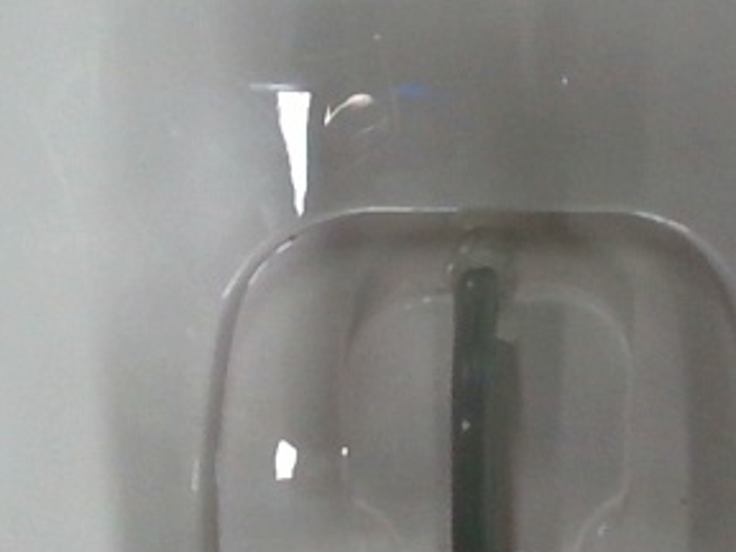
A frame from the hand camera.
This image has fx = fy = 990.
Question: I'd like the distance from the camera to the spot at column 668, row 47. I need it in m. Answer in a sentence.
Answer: The camera sees the spot at column 668, row 47 at a depth of 0.147 m.

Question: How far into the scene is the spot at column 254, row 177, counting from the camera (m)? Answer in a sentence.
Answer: From the viewpoint of this photo, the spot at column 254, row 177 is 0.162 m away.

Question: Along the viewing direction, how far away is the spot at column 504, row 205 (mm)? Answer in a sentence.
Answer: In camera coordinates, the spot at column 504, row 205 has a depth of 156 mm.

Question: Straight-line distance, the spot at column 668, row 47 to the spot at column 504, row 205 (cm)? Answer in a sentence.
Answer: The spot at column 504, row 205 lies at a distance from the spot at column 668, row 47 of about 3.6 cm.

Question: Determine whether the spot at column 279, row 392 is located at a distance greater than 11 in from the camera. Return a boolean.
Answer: false

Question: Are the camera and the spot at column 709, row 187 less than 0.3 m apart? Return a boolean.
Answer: true

